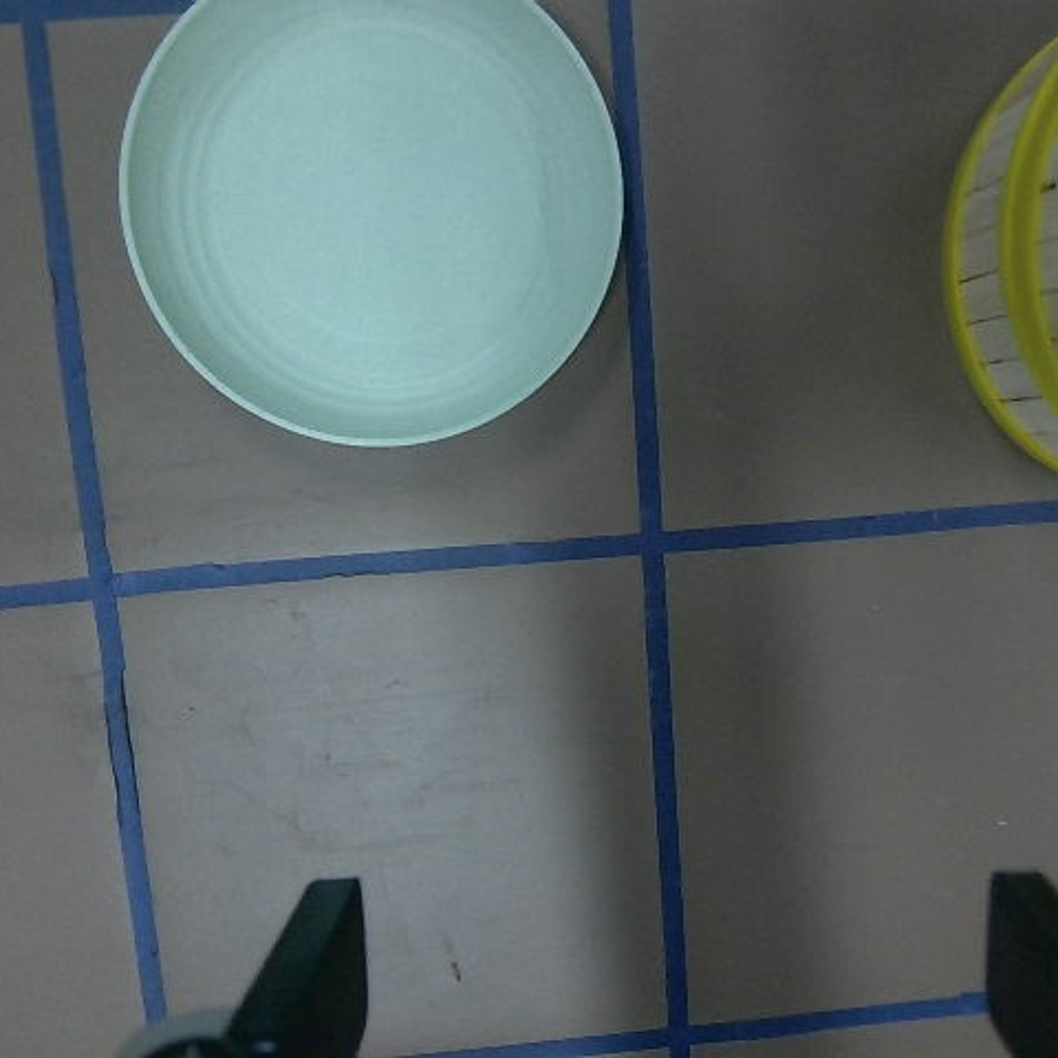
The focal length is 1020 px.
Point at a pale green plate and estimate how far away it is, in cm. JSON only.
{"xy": [371, 188], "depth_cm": 42.9}
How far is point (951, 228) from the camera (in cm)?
44.3
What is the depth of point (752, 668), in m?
0.468
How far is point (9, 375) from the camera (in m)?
0.431
